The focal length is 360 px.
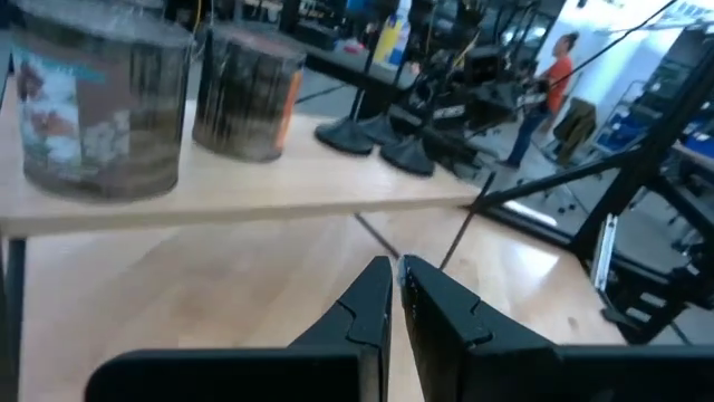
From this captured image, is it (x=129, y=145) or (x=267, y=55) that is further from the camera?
(x=267, y=55)

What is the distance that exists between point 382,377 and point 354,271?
0.394 meters

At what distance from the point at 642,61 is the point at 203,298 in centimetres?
465.8

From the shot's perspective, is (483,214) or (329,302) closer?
(329,302)

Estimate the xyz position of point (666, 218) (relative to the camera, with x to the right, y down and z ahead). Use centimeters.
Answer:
(382.8, 16.6, 445.7)

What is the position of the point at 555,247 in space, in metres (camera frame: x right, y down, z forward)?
(0.405, 0.088, 0.745)

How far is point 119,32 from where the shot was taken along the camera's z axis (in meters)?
0.160

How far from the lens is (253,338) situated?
32.4cm

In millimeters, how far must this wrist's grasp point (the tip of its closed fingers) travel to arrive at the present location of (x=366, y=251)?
396

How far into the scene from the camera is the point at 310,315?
0.369m

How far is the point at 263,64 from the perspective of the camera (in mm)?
256

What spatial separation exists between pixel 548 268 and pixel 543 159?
3462 mm

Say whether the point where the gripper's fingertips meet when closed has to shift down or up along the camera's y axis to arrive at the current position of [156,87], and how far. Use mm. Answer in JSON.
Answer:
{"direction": "up", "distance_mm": 78}

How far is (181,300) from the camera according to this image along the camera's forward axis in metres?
0.333

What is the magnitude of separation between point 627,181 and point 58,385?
2.778ft

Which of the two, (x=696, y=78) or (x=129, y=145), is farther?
(x=696, y=78)

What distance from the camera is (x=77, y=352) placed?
0.265 m

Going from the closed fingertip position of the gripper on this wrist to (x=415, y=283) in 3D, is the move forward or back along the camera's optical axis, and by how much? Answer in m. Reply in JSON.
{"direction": "back", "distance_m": 0.023}

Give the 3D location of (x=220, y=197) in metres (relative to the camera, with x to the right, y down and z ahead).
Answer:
(-0.091, -0.005, 0.235)

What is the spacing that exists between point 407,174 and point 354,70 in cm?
75.5

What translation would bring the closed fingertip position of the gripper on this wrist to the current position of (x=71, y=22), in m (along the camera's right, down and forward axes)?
(-0.130, -0.095, 0.040)

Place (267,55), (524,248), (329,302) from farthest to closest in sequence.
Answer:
(524,248) → (329,302) → (267,55)

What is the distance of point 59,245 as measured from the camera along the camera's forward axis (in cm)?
34.2

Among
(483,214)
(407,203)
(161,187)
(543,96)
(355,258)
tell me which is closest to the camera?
(161,187)

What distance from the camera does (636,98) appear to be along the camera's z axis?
3.661m

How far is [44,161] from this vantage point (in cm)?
17.7

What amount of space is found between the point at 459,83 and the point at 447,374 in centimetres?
55.1
